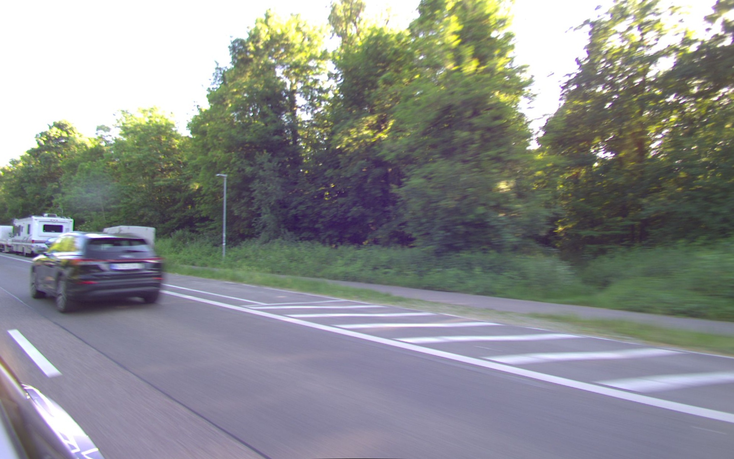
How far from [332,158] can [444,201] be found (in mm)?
13375

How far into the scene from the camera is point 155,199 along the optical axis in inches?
1416

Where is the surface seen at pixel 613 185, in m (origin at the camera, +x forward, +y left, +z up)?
(22.92, -15.18, 2.48)

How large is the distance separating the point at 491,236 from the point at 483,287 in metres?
2.59

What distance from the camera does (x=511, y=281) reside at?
11.7 m

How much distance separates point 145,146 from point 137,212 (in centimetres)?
608

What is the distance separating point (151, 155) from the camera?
36.0m

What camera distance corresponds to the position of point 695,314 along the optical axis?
8.37 meters

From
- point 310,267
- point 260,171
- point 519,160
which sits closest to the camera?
point 519,160

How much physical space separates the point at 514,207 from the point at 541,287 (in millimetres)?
3484

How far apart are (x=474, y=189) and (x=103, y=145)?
54.0 meters

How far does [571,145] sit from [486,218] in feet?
55.4

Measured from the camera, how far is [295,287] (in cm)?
1195

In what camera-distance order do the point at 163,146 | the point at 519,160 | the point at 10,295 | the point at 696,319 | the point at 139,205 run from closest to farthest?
the point at 696,319
the point at 10,295
the point at 519,160
the point at 139,205
the point at 163,146

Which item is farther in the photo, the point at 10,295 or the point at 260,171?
the point at 260,171

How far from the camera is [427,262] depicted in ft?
46.9

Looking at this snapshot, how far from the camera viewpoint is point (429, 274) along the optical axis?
44.1 ft

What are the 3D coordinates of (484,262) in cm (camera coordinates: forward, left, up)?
(1290, -418, -112)

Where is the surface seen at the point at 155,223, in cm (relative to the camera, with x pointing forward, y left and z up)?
(3674, 1989, 46)

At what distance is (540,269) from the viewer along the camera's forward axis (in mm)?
11933

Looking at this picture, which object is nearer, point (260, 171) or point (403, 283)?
point (403, 283)

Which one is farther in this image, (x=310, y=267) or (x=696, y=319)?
(x=310, y=267)

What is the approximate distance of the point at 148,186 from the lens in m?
36.0
